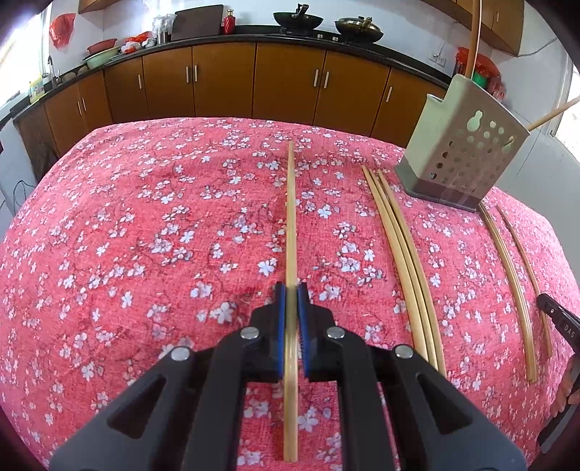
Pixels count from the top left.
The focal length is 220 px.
need distance the bamboo chopstick at <291, 217> to the grey perforated utensil holder at <460, 145>
In inches, please. I'd say 7.2 inches.
Checking: how far is the grey perforated utensil holder at <460, 145> from my camera right now in inches? It's roughly 6.1 inches from the lens.
Check which of the spot at pixel <401, 139> and the bamboo chopstick at <291, 217> is farther from the camera. That's the spot at pixel <401, 139>.
distance from camera to the red floral cloth at <145, 236> in inches? Looks like 5.4 inches.
Measure the spot at pixel <202, 91> to the red floral cloth at <145, 236>, straight line. In inches, please. Around 52.7 inches, point to point.
What's the distance to the spot at pixel <313, 52> from the camera position in inches? 34.8 inches.
how far away is the spot at pixel <202, 91> from the camera in this shot
In inches, please. About 41.8 inches from the camera.
